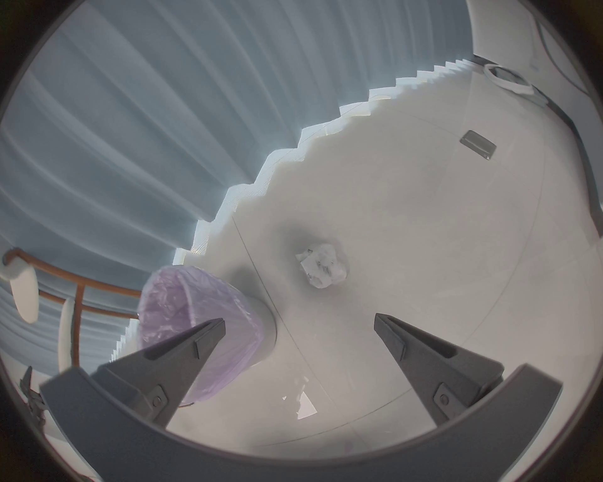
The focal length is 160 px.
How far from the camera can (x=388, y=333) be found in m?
0.076

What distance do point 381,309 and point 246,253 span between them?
1.332 ft

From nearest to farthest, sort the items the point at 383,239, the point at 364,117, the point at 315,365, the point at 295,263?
the point at 315,365
the point at 383,239
the point at 295,263
the point at 364,117

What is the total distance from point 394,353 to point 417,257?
1.030 feet

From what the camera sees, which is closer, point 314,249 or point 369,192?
point 314,249

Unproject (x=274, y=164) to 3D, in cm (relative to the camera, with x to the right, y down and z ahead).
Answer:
(-10.7, -30.1, 60.6)

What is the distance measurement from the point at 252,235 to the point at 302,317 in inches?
11.82

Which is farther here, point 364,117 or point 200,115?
point 364,117

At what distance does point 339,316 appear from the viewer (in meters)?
0.325

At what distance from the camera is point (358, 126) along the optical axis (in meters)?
0.501

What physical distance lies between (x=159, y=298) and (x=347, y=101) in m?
0.868

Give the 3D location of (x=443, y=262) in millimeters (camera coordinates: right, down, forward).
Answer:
(302, 46, 272)

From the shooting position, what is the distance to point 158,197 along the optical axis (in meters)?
0.446

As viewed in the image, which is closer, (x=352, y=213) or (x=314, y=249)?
(x=314, y=249)

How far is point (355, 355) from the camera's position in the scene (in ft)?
0.889

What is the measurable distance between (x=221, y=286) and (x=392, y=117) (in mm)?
733

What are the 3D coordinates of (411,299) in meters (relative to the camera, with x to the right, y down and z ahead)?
(0.221, 0.118, 0.276)

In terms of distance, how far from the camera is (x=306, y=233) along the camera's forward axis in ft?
1.450

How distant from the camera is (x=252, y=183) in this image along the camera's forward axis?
606 millimetres

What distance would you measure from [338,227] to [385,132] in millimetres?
381

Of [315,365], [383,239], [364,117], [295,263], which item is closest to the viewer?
[315,365]

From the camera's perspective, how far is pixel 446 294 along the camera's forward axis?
244 millimetres

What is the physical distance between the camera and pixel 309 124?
1.926 feet
